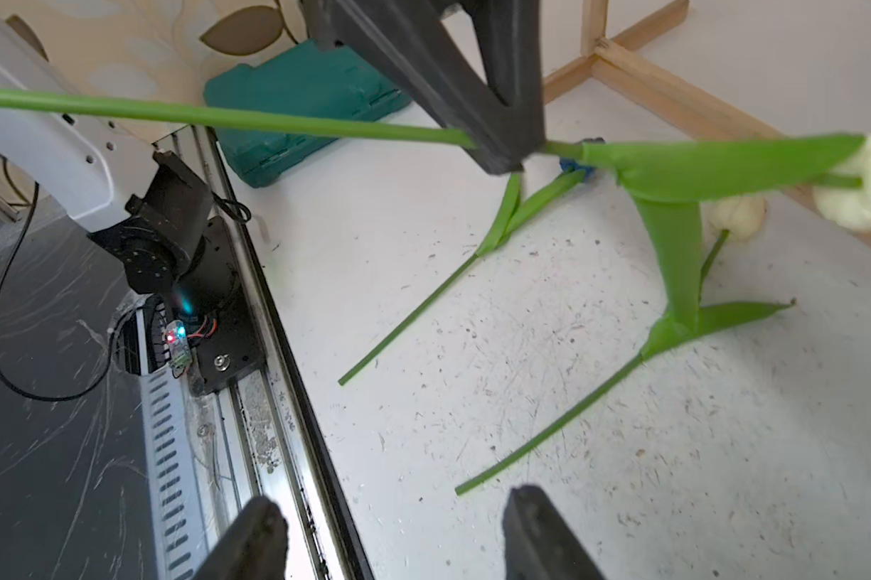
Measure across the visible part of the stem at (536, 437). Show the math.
True span ≈ 16.5 cm
Opposite edges: (459, 495), (644, 358)
Apparent span = √((644 − 459)² + (495 − 358)²) = 230 px
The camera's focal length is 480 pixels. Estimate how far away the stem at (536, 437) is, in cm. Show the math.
Depth = focal length × true span ÷ apparent span = 480 × 16.5 ÷ 230 = 34.4 cm
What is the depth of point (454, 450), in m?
0.355
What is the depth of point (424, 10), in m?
0.137
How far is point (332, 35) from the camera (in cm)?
17.6
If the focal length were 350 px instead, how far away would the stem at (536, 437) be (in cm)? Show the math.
Depth = focal length × true span ÷ apparent span = 350 × 16.5 ÷ 230 = 25.1 cm
